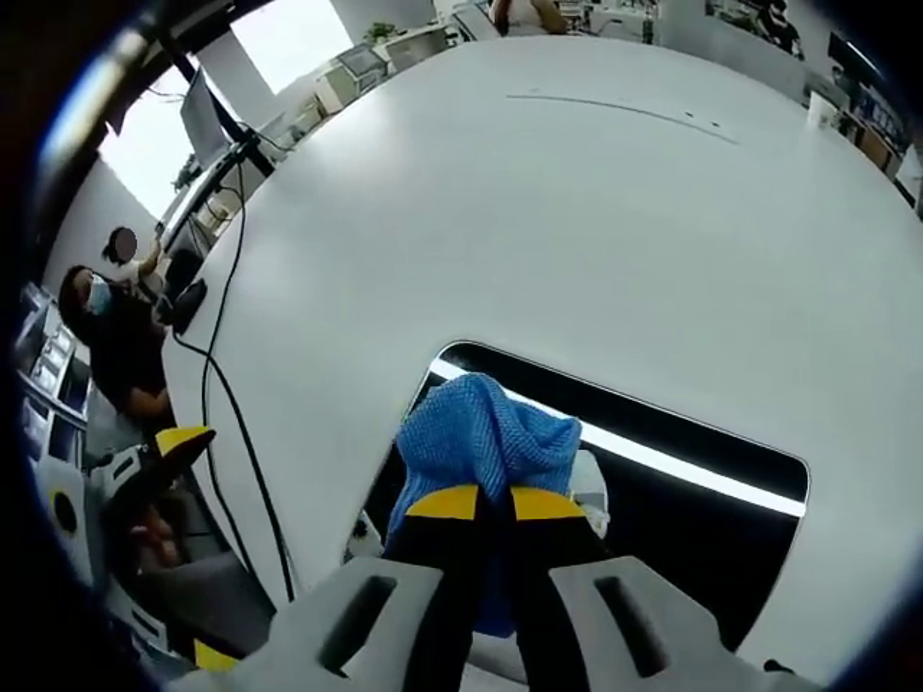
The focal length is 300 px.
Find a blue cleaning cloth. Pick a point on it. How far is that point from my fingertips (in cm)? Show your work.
Where the fingertips would meet: pixel (503, 474), depth ≈ 12.8 cm
Blue cleaning cloth: pixel (469, 433), depth ≈ 10.3 cm
Ahead = object depth - fingertip depth = 10.3 - 12.8 = -2.5 cm
Right of the fingertips ≈ -1.4 cm
Down from the fingertips ≈ -2.7 cm
Total distance = sqrt(ahead^2 + right^2 + down^2) = sqrt((-2.5)^2 + (-1.4)^2 + (-2.7)^2) = 3.9 cm
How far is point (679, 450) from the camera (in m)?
0.113
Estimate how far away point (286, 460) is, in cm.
16.9
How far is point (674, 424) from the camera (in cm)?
11.9
